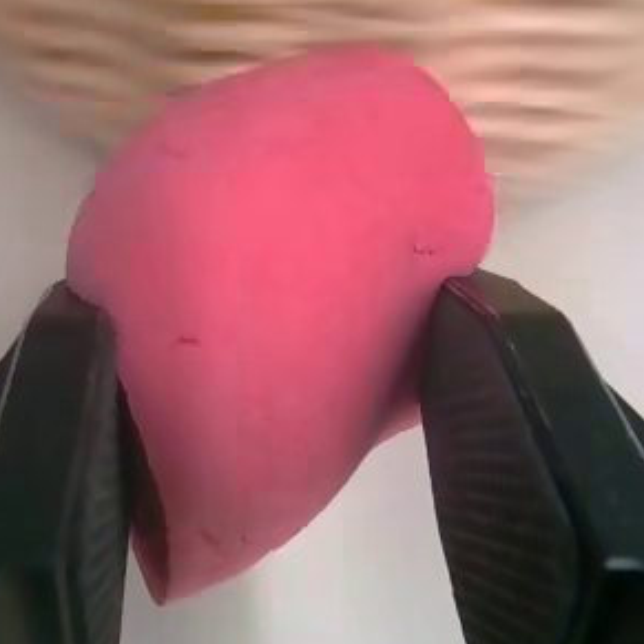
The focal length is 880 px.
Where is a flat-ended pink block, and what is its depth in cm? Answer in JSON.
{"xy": [268, 242], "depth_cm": 7.6}
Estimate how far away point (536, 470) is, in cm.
6.3
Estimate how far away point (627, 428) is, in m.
0.07
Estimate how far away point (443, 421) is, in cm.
8.1
